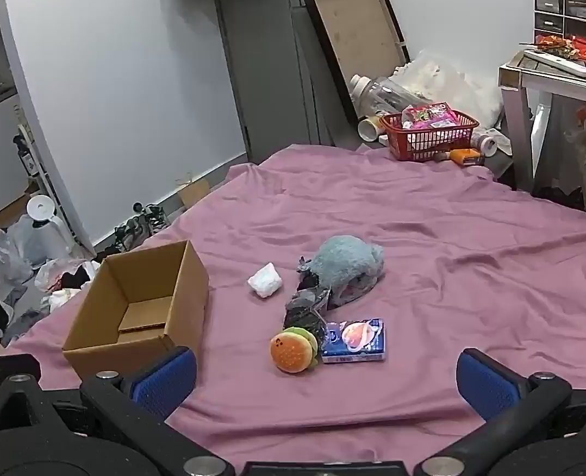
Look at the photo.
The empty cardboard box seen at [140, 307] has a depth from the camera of 605 millimeters.
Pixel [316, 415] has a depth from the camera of 391 millimeters.
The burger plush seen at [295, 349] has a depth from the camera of 426 millimeters.
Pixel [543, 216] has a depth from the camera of 571 millimeters.
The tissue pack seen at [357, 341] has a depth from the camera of 438 millimeters.
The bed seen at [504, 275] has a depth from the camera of 492 millimeters.
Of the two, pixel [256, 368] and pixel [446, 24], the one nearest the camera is pixel [256, 368].
